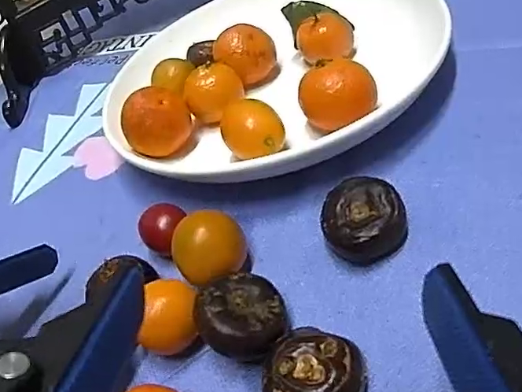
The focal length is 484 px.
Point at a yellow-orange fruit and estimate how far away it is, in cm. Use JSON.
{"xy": [207, 246], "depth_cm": 21.8}
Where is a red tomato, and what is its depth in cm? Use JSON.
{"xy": [160, 224], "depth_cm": 24.8}
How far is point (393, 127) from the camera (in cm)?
28.3
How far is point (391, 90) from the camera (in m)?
0.300
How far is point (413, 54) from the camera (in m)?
0.313
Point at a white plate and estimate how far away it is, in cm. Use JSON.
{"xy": [432, 22], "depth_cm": 31.0}
